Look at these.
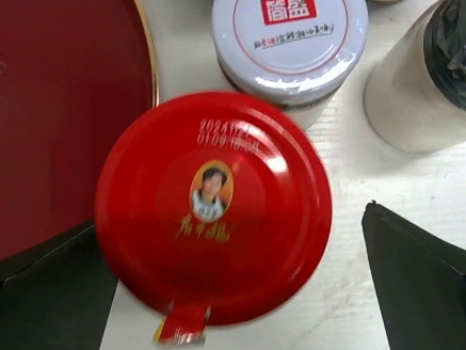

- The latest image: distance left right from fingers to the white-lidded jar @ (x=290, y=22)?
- 18 mm right.
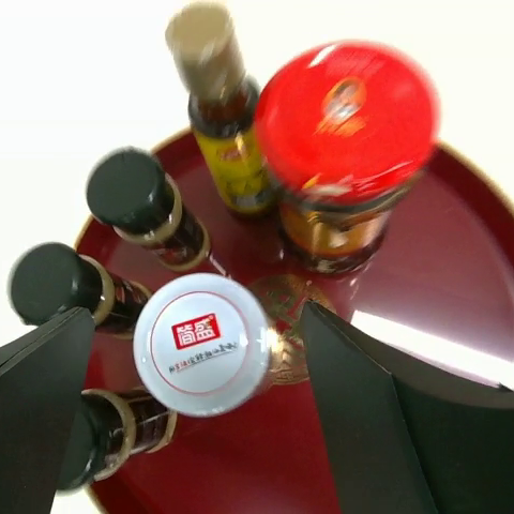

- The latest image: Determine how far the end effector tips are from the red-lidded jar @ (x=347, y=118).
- 89 mm.
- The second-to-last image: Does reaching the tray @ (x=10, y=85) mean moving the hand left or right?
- Left.
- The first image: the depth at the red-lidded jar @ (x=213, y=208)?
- 111 mm.
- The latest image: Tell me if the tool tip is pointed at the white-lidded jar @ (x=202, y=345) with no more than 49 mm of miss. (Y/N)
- Y.
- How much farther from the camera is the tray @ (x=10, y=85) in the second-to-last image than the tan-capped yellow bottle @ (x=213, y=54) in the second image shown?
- 98 mm.
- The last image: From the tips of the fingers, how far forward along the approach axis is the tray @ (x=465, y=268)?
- 79 mm.
